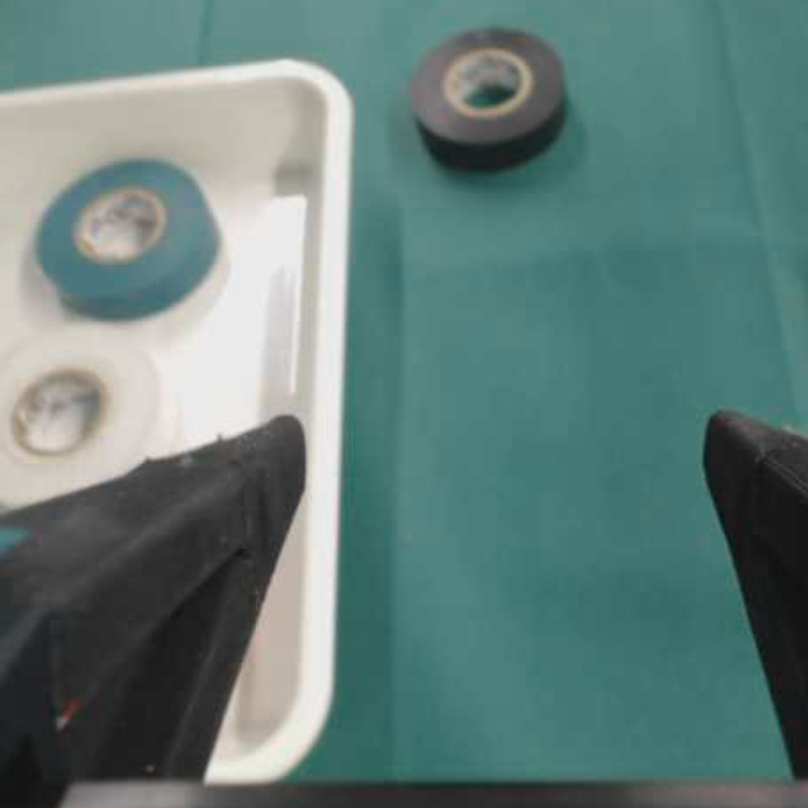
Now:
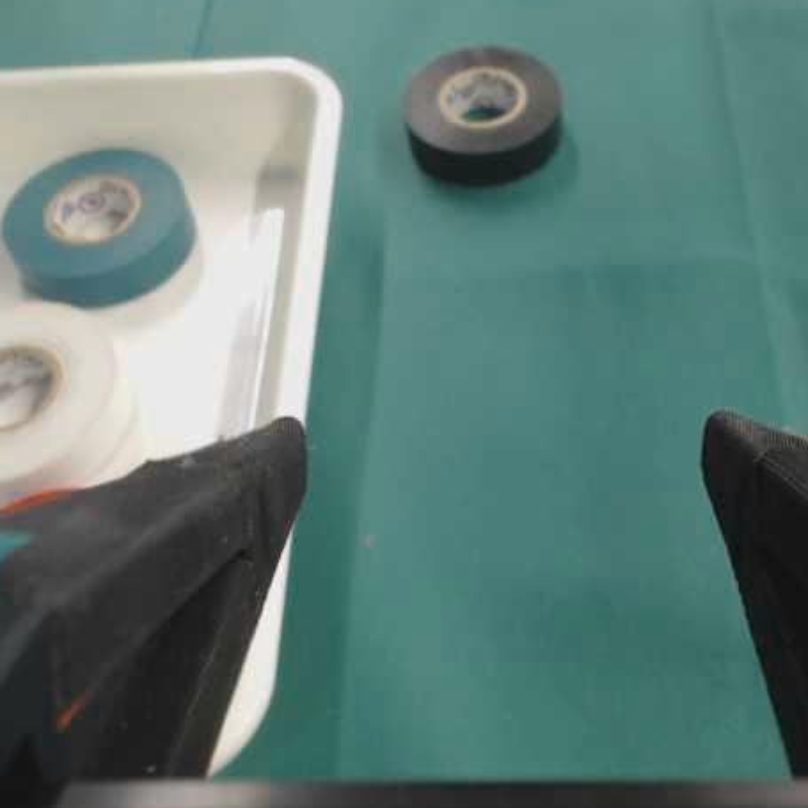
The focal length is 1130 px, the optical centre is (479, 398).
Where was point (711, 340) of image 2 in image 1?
[721, 319]
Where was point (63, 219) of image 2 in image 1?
[92, 235]
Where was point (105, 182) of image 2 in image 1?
[130, 195]
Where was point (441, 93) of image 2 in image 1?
[446, 79]
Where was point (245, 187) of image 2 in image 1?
[263, 188]
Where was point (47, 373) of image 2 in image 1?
[93, 392]
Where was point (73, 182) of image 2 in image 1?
[99, 196]
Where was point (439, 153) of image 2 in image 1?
[449, 143]
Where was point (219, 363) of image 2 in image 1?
[253, 369]
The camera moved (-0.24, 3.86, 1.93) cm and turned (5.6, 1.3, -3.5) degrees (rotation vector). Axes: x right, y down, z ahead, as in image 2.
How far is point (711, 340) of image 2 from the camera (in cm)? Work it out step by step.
In image 1: (721, 319)
Lens distortion: small
Corrected for the turn = (721, 319) rotated by (-5.6, -1.3, 3.5) degrees = (695, 444)
Shift in y = 444 − 340 = 104 px
Pixels from centre = 444 − 398 = 46 px
Depth = (focal length × move down − pixels from centre × move ahead) / shift = (1130 × 3.86 − 46 × 1.93) / 104 = (4361.8 − 88.78) / 104 = 4273.02 / 104 = 41.1 cm
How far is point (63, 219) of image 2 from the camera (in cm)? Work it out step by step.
In image 1: (92, 235)
Lens distortion: small
Corrected for the turn = (92, 235) rotated by (-5.6, -1.3, 3.5) degrees = (75, 322)
Shift in y = 322 − 219 = 103 px
Pixels from centre = 322 − 398 = -76 px
Depth = (focal length × move down − pixels from centre × move ahead) / shift = (1130 × 3.86 − (-76) × 1.93) / 103 = (4361.8 − (-146.68)) / 103 = 4508.48 / 103 = 43.8 cm
